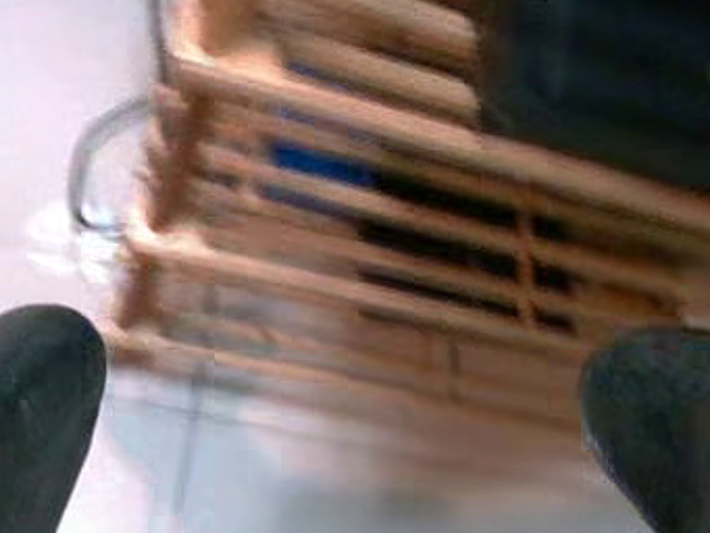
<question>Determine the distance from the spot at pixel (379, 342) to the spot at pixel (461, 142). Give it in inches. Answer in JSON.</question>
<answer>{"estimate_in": 15.7}</answer>
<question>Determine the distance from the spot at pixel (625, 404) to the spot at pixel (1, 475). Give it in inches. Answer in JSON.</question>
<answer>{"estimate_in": 2.6}</answer>
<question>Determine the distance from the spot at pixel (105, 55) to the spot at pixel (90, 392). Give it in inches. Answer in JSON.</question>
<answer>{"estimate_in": 34.8}</answer>
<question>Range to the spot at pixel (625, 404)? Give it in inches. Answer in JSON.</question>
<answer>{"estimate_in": 3.7}</answer>
